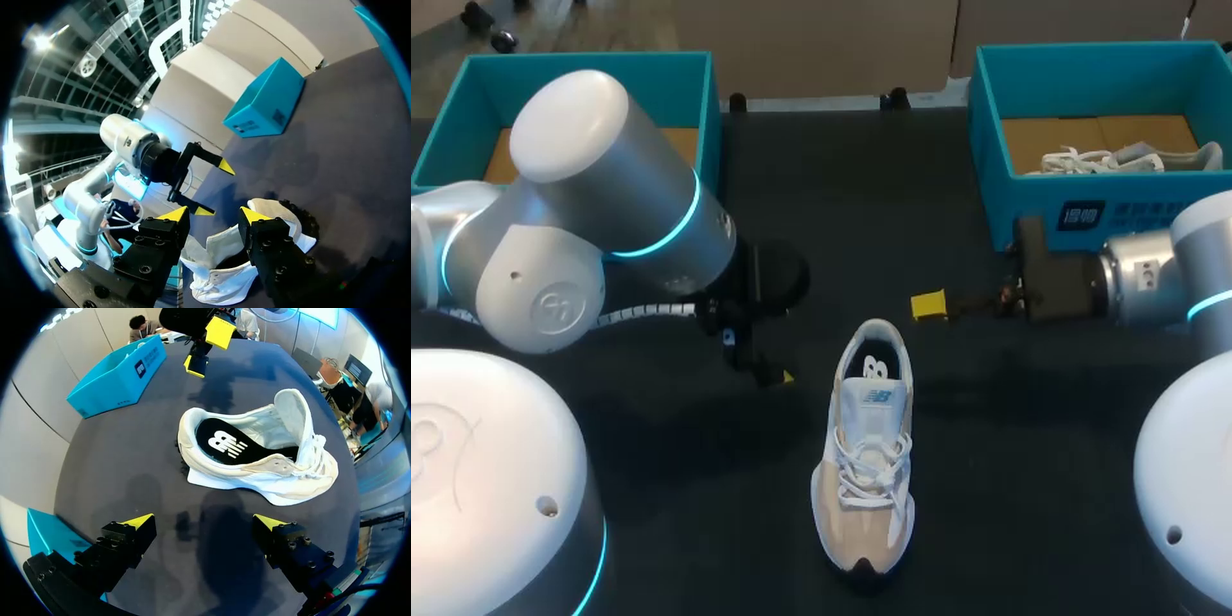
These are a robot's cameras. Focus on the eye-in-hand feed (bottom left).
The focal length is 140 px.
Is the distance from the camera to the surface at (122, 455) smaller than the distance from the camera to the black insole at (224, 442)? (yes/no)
no

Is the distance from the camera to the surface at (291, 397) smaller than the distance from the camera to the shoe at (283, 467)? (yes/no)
yes

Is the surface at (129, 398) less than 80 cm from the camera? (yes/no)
yes

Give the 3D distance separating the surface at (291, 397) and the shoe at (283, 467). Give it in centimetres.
about 7.4 cm

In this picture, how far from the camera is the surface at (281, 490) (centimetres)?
about 17.0 cm

